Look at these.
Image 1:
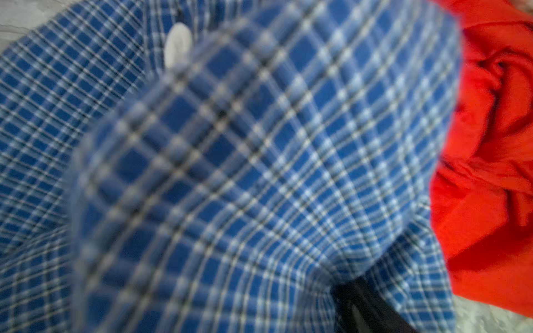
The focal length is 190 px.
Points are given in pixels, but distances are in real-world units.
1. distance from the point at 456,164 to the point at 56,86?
approximately 10 in
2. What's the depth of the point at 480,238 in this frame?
approximately 6 in
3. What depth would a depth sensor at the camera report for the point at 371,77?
approximately 2 in
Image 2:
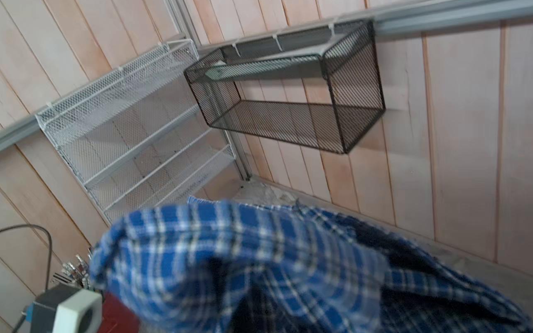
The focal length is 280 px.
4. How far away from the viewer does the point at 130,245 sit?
approximately 3 in
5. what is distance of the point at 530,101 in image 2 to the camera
approximately 15 in
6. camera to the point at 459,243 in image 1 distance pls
approximately 6 in
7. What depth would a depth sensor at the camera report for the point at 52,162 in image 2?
approximately 20 in
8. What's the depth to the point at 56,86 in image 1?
approximately 4 in
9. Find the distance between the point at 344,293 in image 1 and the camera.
approximately 3 in
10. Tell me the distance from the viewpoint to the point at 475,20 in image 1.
approximately 5 in
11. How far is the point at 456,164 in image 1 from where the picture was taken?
approximately 6 in
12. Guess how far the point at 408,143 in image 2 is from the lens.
approximately 20 in
